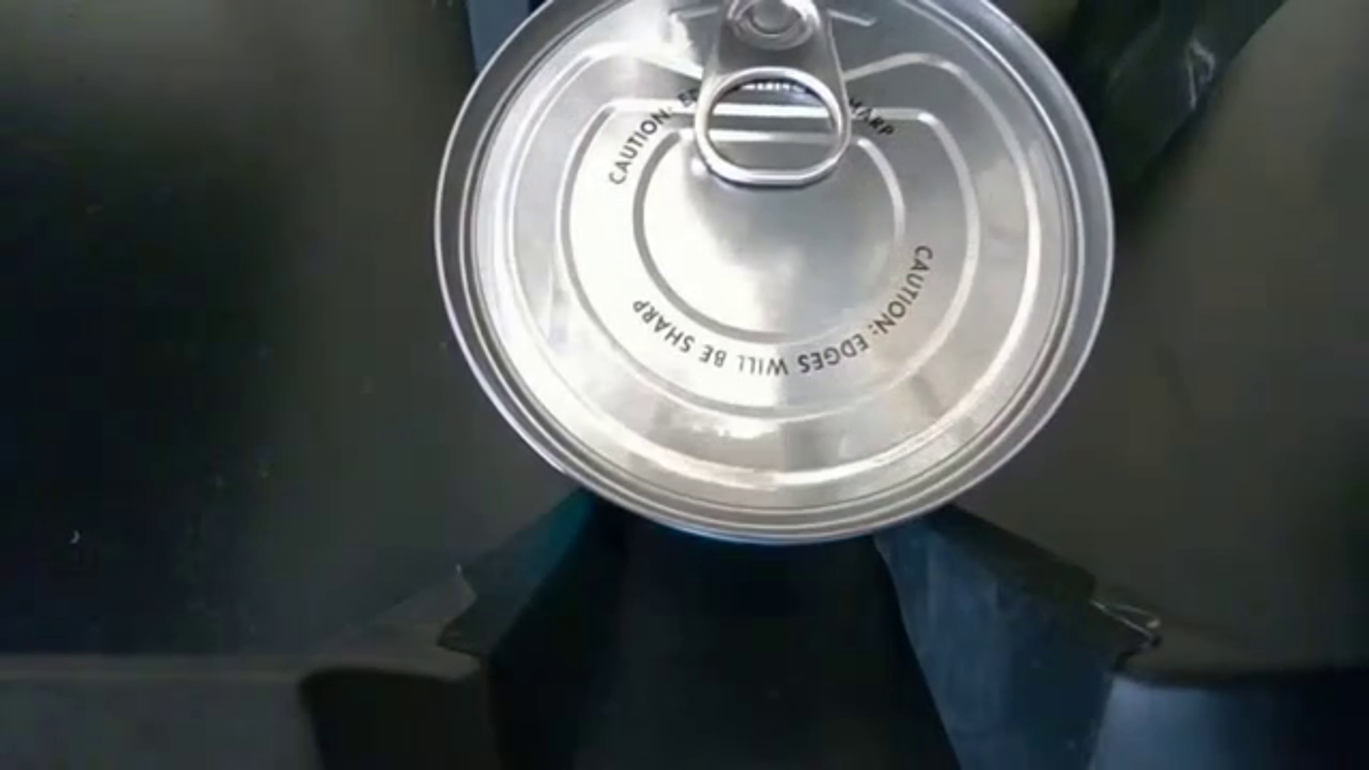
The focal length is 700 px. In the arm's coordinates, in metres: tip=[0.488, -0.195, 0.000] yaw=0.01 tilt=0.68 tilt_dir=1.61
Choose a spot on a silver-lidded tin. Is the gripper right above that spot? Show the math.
Silver-lidded tin: pixel (777, 212)
Where the gripper would land: (754, 512)
Error right in the picture ≈ 0.001 m
Error up in the picture ≈ 0.029 m
Picture right, in the arm's axes = (cos(yaw), sin(yaw)) = (cos(0.01), sin(0.01)) = (1.000, 0.010)
Picture up, in the arm's axes = (-sin(yaw), cos(yaw)) = (-0.010, 1.000)
Move = error right · picture right + error up · picture up = 0.001 · (1.000, 0.010) + 0.029 · (-0.010, 1.000) = (0.001, 0.029) m
Target = tip + move = (0.488, -0.195) + (0.001, 0.029) = (0.489, -0.166) m
Length of the move = √(0.001² + 0.029²) = 0.029 m
Lined up (within 0.02 m)? 0.029 ≥ 0.02, so no
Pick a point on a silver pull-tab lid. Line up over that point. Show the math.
Silver pull-tab lid: pixel (777, 45)
Where the gripper would land: (754, 512)
Error right in the picture ≈ 0.001 m
Error up in the picture ≈ 0.048 m
Picture right, in the arm's axes = (cos(yaw), sin(yaw)) = (cos(0.01), sin(0.01)) = (1.000, 0.010)
Picture up, in the arm's axes = (-sin(yaw), cos(yaw)) = (-0.010, 1.000)
Move = error right · picture right + error up · picture up = 0.001 · (1.000, 0.010) + 0.048 · (-0.010, 1.000) = (0.001, 0.048) m
Target = tip + move = (0.488, -0.195) + (0.001, 0.048) = (0.489, -0.147) m
Length of the move = √(0.001² + 0.048²) = 0.048 m
Already lined up (within 0.02 m)? 0.048 ≥ 0.02, so no
